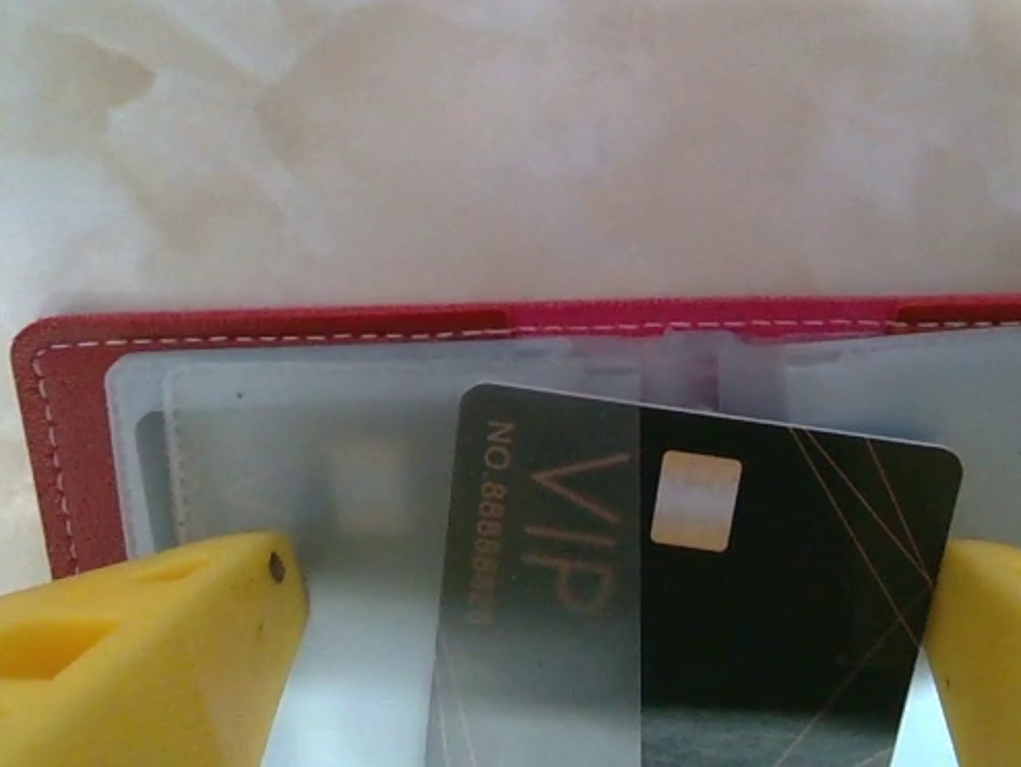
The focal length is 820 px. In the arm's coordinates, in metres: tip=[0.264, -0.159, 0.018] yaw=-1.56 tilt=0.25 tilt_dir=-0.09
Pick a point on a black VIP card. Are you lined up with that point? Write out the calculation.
Black VIP card: pixel (782, 604)
Spot straight below the gripper: (609, 574)
Error right in the image ≈ 0.019 m
Error up in the image ≈ 0.000 m
Image right, in the arm's axes = (cos(yaw), sin(yaw)) = (cos(-1.56), sin(-1.56)) = (0.011, -1.000)
Image up, in the arm's axes = (-sin(yaw), cos(yaw)) = (1.000, 0.011)
Move = error right × image right + error up × image up = 0.019 × (0.011, -1.000) + 0.000 × (1.000, 0.011) = (0.000, -0.019) m
New position = tip + move = (0.264, -0.159) + (0.000, -0.019) = (0.264, -0.178) m
Length of the move = √(0.000² + (-0.019)²) = 0.019 m
Lined up (within 0.02 m)? 0.019 < 0.02, so yes
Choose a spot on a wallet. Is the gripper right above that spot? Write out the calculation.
Wallet: pixel (267, 335)
Spot straight below the gripper: (609, 574)
Error right in the image ≈ -0.040 m
Error up in the image ≈ 0.026 m
Image right, in the arm's axes = (cos(yaw), sin(yaw)) = (cos(-1.56), sin(-1.56)) = (0.011, -1.000)
Image up, in the arm's axes = (-sin(yaw), cos(yaw)) = (1.000, 0.011)
Move = error right × image right + error up × image up = -0.040 × (0.011, -1.000) + 0.026 × (1.000, 0.011) = (0.026, 0.040) m
New position = tip + move = (0.264, -0.159) + (0.026, 0.040) = (0.290, -0.119) m
Length of the move = √(0.026² + 0.040²) = 0.048 m
Lined up (within 0.02 m)? 0.048 ≥ 0.02, so no
